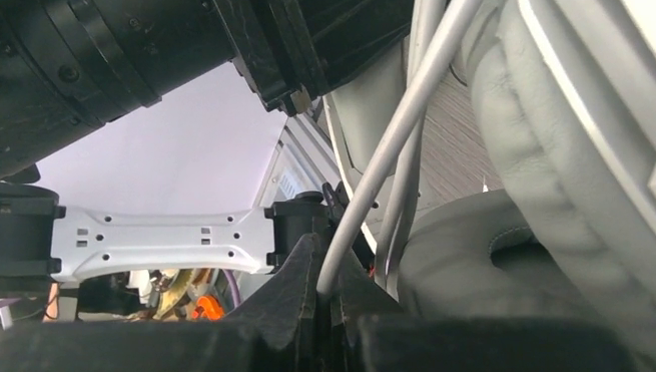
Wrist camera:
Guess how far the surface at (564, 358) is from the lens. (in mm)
32 mm
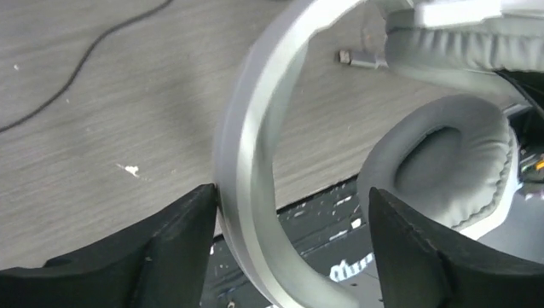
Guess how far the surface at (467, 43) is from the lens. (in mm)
139 mm
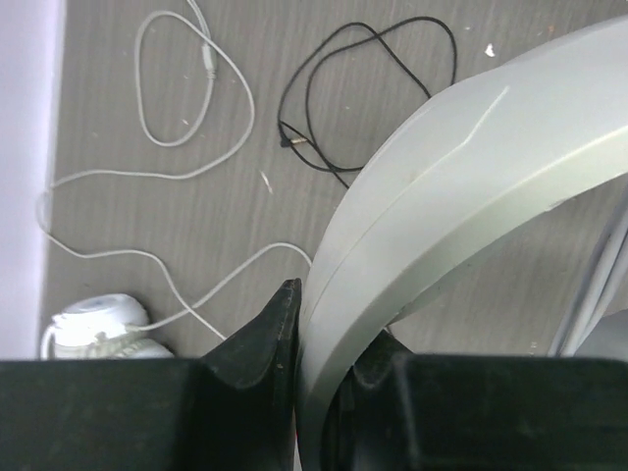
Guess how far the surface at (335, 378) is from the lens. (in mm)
81 mm
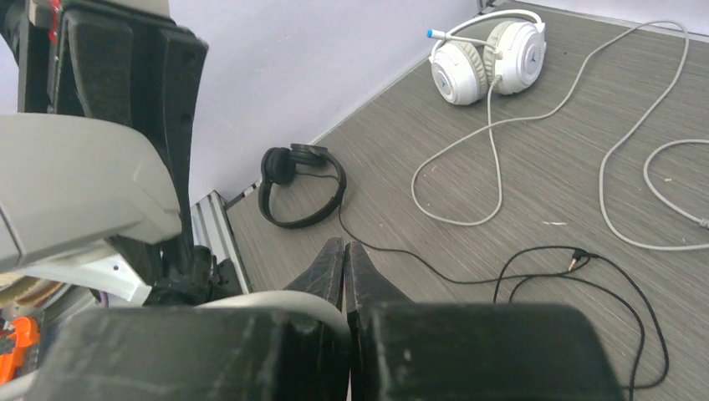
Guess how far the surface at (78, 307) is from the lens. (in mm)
725 mm
